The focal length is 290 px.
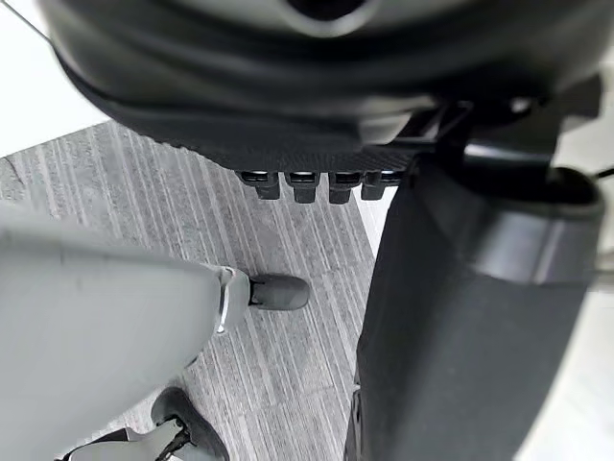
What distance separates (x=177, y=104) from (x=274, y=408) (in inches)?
24.47

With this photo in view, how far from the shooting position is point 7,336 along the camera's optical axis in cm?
8.4

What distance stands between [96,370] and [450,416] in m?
0.14

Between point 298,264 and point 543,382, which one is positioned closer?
point 543,382

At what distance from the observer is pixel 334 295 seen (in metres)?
0.57

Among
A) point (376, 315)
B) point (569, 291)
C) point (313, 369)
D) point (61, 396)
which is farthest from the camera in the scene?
point (313, 369)

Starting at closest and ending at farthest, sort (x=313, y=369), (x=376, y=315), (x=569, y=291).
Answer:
(x=569, y=291)
(x=376, y=315)
(x=313, y=369)

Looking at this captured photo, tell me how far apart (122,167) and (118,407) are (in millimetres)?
576

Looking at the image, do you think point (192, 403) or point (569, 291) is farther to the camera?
point (192, 403)

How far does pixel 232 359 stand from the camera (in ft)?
1.85

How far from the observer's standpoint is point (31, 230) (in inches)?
3.82

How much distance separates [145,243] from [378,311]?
24.58 inches

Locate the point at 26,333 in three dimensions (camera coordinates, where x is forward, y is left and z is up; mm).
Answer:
(90, 95, -28)

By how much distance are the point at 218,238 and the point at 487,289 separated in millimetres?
574

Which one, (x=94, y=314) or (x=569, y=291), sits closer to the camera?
(x=569, y=291)

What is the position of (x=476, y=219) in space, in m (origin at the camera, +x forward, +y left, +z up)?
(0.041, -0.023, 0.004)

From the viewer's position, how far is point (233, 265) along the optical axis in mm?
566

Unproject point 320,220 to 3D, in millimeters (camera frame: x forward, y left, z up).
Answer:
(569, -2, 50)

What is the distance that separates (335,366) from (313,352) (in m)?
0.05

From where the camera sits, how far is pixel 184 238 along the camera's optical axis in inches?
22.52

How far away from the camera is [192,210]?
0.57m

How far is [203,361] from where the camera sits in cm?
56.5

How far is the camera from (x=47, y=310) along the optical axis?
97mm
